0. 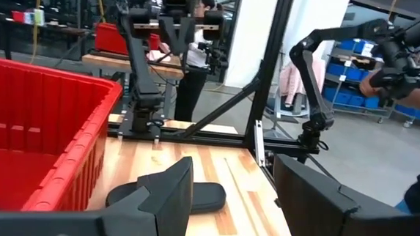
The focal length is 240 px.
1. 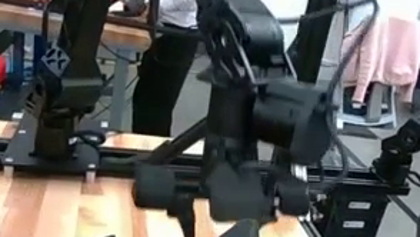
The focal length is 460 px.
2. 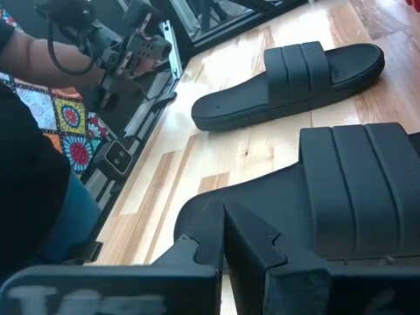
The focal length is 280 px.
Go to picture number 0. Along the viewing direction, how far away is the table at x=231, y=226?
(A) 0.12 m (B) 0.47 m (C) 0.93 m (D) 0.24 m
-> B
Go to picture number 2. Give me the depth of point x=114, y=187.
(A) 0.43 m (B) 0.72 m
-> A
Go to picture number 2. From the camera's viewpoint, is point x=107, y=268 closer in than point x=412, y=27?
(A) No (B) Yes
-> B
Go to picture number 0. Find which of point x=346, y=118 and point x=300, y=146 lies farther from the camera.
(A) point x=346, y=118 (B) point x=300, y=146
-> A
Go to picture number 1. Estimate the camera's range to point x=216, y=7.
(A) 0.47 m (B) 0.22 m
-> A
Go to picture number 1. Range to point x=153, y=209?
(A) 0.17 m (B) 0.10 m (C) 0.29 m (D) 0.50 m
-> D
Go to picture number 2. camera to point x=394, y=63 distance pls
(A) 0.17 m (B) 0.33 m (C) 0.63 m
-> B
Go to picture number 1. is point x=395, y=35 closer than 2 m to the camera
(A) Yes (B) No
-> B
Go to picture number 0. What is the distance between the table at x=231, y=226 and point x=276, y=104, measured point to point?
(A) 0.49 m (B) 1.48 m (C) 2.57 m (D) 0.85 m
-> C
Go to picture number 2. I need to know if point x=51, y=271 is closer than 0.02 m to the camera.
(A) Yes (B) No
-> B
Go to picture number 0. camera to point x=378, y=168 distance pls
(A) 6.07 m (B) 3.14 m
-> B
